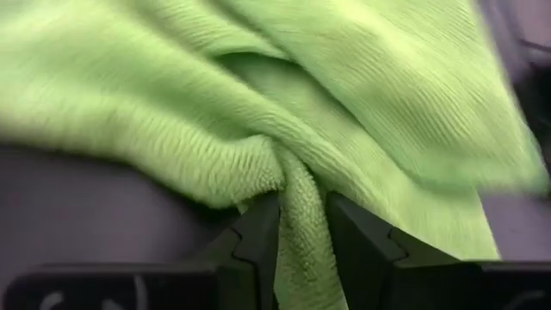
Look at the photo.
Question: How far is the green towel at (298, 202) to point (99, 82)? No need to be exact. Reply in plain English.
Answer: Measured point to point, the green towel at (298, 202) and point (99, 82) are 9cm apart.

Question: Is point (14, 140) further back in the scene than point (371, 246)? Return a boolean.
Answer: true

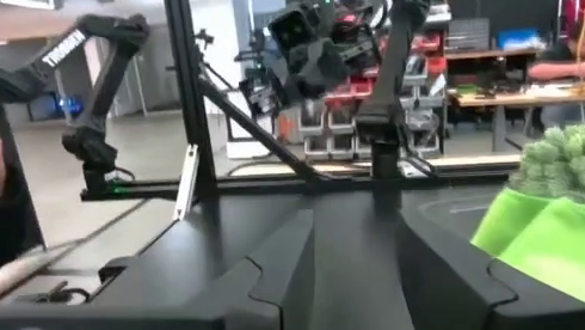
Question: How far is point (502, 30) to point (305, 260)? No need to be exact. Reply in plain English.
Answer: Measured point to point, point (502, 30) and point (305, 260) are 442cm apart.

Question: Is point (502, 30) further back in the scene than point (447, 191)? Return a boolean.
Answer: true

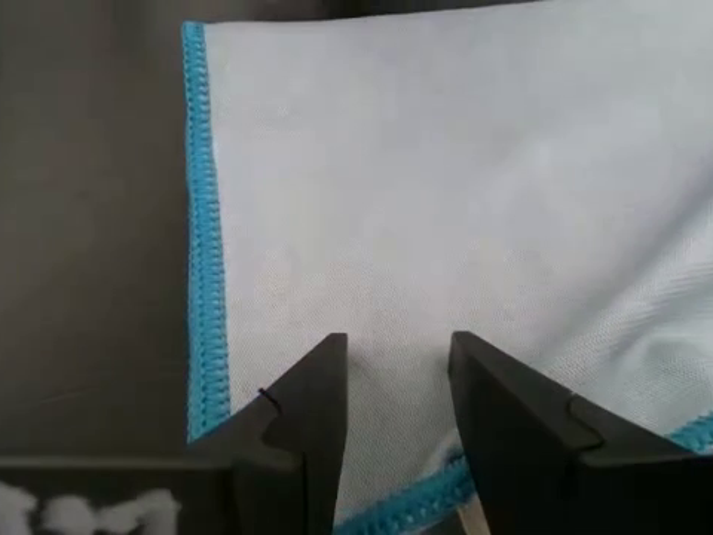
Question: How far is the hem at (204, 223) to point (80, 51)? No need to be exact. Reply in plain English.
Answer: Measured point to point, the hem at (204, 223) and point (80, 51) are 9cm apart.

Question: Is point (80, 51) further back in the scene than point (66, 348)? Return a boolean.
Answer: true

